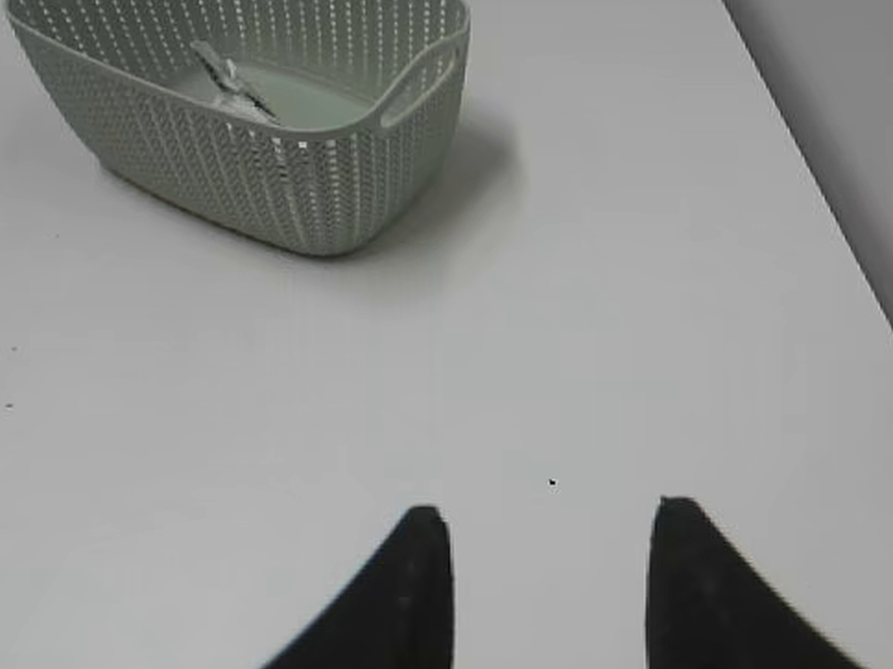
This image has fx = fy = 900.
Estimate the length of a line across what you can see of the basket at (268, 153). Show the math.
True size ≈ 19.5 cm
Edge pixels: (65, 117), (458, 117)
Size in the image = 458 − 65 = 393 px
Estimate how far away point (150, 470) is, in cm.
38.6
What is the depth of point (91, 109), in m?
0.438
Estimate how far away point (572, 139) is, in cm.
54.7
